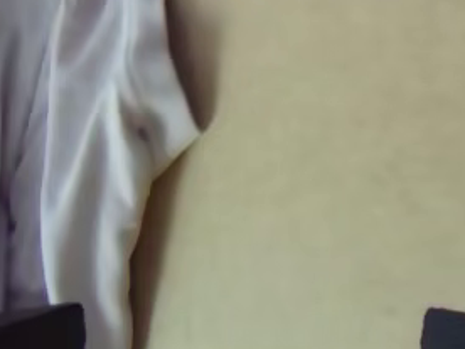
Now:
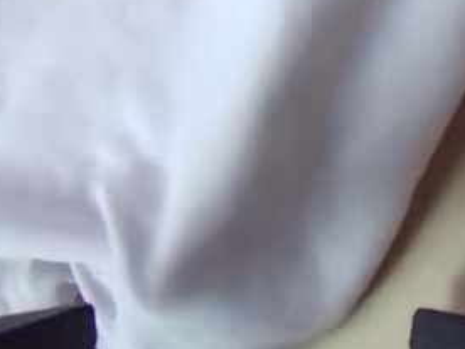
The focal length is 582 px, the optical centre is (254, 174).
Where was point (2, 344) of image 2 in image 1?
on the gripper
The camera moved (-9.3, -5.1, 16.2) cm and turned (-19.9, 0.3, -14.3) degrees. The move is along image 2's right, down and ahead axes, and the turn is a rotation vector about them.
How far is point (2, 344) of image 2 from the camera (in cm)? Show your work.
Match in image 1: it moves with the camera, so can't triangulate
Estimated depth ≈ 7.8 cm
